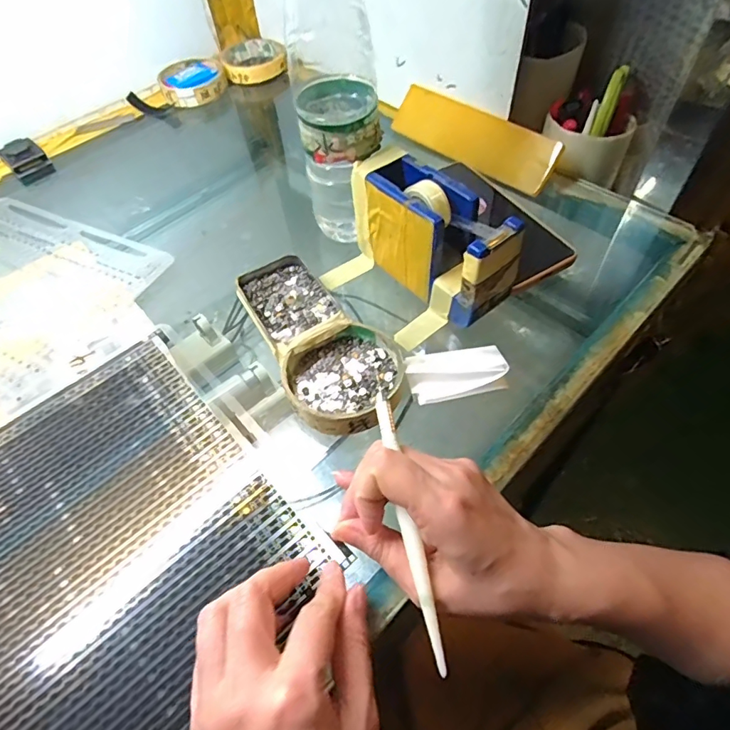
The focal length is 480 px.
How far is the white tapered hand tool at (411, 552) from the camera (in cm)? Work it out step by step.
Edges: (377, 392), (443, 677)
Real span across the view ≈ 14.9 cm
Apparent span = √((443 - 377)² + (677 - 392)²) = 293 px
Depth = focal length · real span / apparent span = 480 · 14.9 / 293 = 24.4 cm
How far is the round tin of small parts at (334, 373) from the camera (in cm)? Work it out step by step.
Edges: (281, 377), (404, 377)
Real span across the view ≈ 8.6 cm
Apparent span = 404 - 281 = 123 px
Depth = focal length · real span / apparent span = 480 · 8.6 / 123 = 33.6 cm
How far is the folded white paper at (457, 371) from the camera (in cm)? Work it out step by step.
Edges: (408, 381), (509, 367)
Real span across the view ≈ 7.2 cm
Apparent span = √((509 - 408)² + (381 - 367)²) = 102 px
Depth = focal length · real span / apparent span = 480 · 7.2 / 102 = 33.9 cm
